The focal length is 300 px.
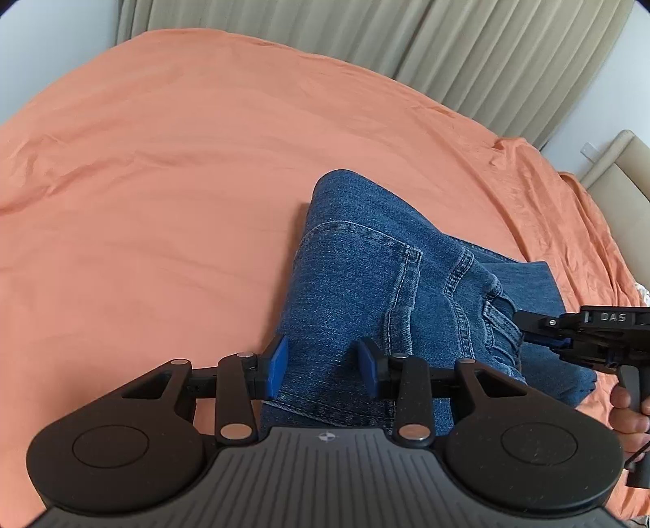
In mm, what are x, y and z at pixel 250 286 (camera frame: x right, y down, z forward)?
(-50, 9, 189)

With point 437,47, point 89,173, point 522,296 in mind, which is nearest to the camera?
point 89,173

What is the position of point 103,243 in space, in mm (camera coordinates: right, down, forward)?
(-148, -19, 158)

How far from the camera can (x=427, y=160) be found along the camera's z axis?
0.438m

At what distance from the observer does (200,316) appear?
0.536 ft

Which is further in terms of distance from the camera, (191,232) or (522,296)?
(522,296)

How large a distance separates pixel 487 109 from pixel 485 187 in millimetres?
1072

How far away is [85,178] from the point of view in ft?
0.574

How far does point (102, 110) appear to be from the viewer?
21.5 cm

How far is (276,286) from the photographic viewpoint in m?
0.198

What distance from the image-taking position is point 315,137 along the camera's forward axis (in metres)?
0.326

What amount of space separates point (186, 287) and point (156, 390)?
100 mm

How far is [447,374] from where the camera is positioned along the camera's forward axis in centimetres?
9.3

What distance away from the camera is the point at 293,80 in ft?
1.360

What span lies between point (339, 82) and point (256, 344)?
53.1 centimetres

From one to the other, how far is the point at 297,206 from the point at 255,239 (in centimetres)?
5.6

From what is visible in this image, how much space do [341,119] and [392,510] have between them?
1.425ft

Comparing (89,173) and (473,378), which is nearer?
(473,378)

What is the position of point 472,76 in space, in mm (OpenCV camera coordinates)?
(644, -885, 1049)

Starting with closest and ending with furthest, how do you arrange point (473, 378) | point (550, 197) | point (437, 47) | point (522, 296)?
1. point (473, 378)
2. point (522, 296)
3. point (550, 197)
4. point (437, 47)

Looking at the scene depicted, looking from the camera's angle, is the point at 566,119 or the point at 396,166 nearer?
the point at 396,166

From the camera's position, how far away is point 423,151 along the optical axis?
0.451m

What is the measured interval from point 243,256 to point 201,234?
3.4 centimetres
